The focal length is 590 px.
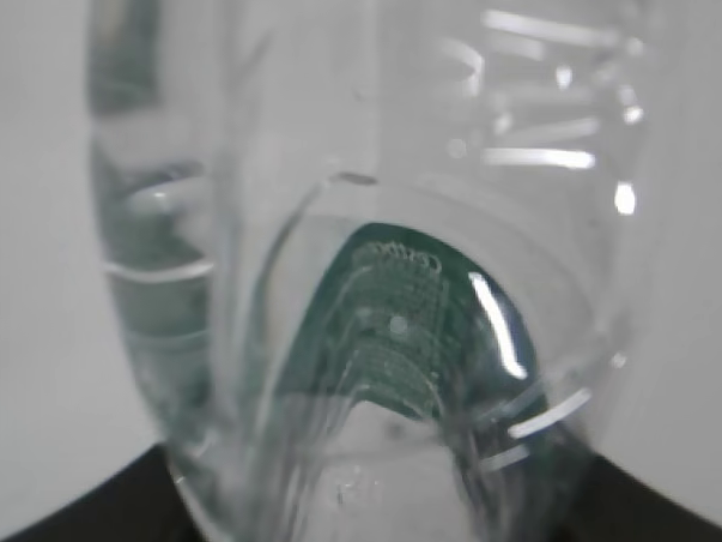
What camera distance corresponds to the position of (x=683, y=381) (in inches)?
12.15

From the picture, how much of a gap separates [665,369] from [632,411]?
0.091 feet

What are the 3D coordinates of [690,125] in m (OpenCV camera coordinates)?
(0.174, -0.077, 0.309)

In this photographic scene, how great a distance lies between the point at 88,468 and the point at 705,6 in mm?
442

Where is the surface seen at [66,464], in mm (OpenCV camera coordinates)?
(-172, 113, 353)

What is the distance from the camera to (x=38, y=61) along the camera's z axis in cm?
28.1

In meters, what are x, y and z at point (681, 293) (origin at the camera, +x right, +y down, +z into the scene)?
(0.168, 0.011, 0.309)

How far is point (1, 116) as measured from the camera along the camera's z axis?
0.866 ft

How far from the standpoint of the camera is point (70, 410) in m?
0.349

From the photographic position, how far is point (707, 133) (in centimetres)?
30.7

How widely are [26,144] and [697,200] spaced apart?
338 mm

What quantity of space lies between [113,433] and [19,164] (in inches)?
7.49

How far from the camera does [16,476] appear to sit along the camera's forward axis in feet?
1.024

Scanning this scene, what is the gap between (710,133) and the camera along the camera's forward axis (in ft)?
1.008

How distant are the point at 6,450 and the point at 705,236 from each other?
1.227ft

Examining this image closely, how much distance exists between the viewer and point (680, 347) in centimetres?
30.9

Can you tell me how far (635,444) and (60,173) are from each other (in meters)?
0.330

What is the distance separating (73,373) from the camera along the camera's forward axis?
348mm
